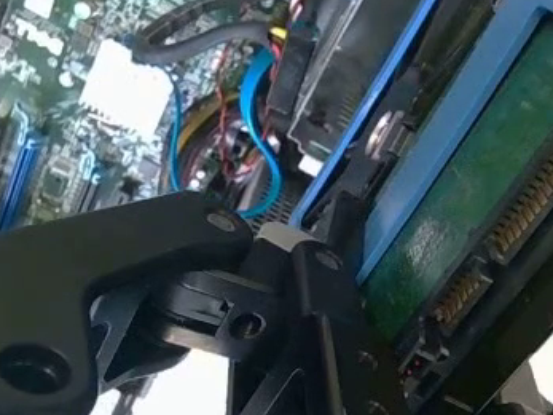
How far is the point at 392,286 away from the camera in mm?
118

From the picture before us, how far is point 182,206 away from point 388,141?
64 mm

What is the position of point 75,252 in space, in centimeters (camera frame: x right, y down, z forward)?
(-2.7, 0.6, 9.0)

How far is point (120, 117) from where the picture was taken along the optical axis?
0.40 meters

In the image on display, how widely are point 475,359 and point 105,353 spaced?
0.06 metres

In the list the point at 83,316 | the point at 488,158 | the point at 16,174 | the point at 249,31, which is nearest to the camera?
the point at 83,316

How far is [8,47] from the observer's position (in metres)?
0.39

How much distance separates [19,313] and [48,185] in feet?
1.22

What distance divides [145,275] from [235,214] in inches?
1.06

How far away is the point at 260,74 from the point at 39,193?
0.21m

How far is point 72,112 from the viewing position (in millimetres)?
407

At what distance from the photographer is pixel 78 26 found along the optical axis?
38.3cm

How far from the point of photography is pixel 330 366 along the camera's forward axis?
0.09 metres

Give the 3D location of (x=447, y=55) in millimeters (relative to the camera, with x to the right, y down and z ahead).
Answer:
(40, -36, 149)

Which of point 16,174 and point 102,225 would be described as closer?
point 102,225

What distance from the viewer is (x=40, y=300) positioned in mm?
79

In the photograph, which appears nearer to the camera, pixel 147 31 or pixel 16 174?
pixel 147 31

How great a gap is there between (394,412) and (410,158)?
6.8cm

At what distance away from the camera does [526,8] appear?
11.0 cm

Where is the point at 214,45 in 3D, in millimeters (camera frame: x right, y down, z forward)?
(-18, -49, 202)

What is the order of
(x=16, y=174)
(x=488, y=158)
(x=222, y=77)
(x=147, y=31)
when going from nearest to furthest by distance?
(x=488, y=158), (x=147, y=31), (x=222, y=77), (x=16, y=174)

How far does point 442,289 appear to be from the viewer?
0.338ft
